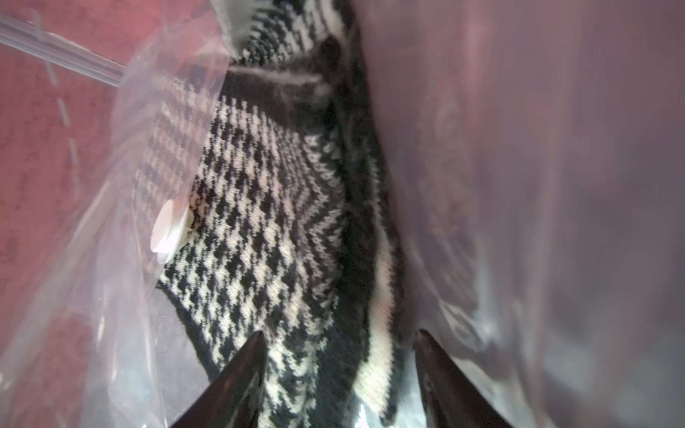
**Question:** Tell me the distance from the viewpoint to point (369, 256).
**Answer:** about 11.8 centimetres

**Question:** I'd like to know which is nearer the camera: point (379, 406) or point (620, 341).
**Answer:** point (620, 341)

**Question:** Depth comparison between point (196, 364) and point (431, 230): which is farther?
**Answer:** point (196, 364)

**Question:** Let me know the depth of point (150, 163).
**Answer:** about 29.2 centimetres

